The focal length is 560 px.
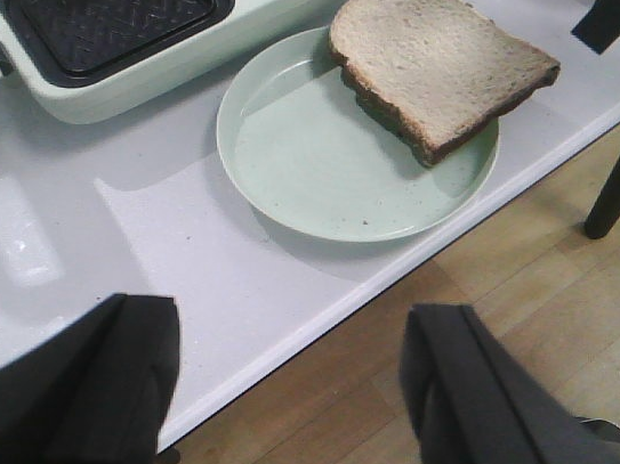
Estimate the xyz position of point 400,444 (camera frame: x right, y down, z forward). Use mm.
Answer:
(160, 376, 1021)

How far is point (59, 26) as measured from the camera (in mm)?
371

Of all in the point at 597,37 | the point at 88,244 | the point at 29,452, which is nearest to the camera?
the point at 29,452

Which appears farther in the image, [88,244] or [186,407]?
[88,244]

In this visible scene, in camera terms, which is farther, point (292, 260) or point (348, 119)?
point (348, 119)

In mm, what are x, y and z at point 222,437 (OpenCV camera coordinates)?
(-159, 370, 1028)

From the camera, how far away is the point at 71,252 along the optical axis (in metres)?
0.347

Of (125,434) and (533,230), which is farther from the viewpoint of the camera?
(533,230)

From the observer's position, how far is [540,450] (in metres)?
0.075

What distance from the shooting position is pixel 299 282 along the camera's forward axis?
334mm

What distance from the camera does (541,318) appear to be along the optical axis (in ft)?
3.708

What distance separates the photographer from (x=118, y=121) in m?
0.399

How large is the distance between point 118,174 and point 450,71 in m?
0.232

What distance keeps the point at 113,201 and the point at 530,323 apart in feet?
3.166

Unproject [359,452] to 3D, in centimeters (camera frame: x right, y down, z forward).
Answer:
(8.6, 38.9, 101.5)

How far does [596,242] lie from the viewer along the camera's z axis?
1.209m

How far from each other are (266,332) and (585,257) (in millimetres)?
1058

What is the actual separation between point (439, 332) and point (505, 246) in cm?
117.4

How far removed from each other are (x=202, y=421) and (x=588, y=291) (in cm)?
105.4

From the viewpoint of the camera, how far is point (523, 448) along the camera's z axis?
77mm

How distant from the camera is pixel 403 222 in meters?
0.346

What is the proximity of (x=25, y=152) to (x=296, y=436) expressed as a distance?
0.787m

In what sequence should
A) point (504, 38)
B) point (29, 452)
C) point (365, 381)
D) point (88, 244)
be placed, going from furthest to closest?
point (365, 381) > point (504, 38) > point (88, 244) > point (29, 452)
